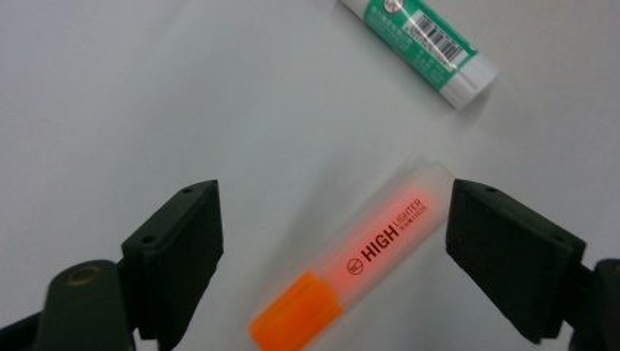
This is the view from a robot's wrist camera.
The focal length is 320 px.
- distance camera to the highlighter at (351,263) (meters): 0.143
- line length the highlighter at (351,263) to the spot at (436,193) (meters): 0.053
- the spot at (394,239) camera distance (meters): 0.144
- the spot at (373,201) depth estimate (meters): 0.161
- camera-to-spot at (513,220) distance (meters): 0.073
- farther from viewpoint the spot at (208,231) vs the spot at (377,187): spot at (377,187)
